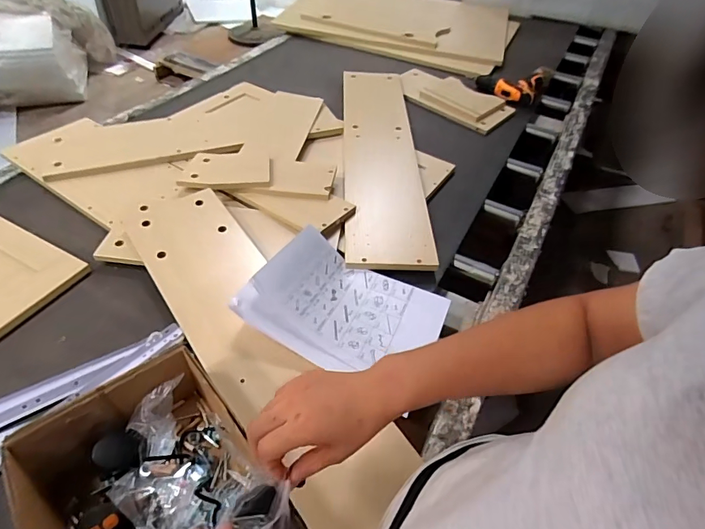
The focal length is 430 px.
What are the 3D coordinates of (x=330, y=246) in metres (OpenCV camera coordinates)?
(-0.038, -0.032, 0.754)

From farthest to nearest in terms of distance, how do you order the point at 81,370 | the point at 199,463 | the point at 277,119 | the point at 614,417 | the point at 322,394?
the point at 277,119 → the point at 81,370 → the point at 199,463 → the point at 322,394 → the point at 614,417

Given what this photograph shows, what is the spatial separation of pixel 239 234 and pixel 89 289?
0.240m

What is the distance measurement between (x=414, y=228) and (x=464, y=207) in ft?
0.529

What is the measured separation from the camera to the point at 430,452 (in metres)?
0.561

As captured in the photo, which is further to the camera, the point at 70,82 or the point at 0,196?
the point at 70,82

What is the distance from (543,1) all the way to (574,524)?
1.876m

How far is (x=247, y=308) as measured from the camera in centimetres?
59.6

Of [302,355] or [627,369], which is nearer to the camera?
[627,369]

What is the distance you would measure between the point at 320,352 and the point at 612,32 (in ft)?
6.178

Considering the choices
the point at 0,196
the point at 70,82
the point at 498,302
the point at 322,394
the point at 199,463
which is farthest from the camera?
the point at 70,82

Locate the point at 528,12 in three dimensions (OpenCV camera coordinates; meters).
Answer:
(0.673, -0.965, 1.649)

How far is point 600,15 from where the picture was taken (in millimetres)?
1688

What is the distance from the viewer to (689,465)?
17.2 cm

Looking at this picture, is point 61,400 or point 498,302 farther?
point 498,302

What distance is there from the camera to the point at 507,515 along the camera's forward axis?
228 mm

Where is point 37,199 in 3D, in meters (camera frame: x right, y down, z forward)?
(-0.607, -0.125, 0.846)

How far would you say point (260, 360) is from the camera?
1.957ft

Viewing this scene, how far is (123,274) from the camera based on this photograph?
0.711 m

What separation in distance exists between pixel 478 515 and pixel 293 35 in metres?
1.518

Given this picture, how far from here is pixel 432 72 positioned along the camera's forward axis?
1315 mm

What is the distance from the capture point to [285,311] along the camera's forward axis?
0.611 m

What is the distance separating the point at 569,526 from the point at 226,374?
477 mm
